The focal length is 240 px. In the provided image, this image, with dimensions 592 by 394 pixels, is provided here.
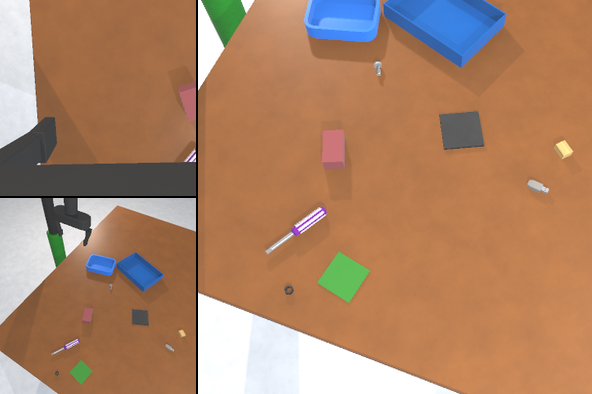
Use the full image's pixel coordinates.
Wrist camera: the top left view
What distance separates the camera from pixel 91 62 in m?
0.45

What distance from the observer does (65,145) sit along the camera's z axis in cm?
53.7

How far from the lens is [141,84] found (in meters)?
0.46

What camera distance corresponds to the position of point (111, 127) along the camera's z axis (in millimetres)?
505

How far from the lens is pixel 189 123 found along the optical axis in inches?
18.73

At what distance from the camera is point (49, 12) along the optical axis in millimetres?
426

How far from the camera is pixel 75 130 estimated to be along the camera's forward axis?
52.0 cm
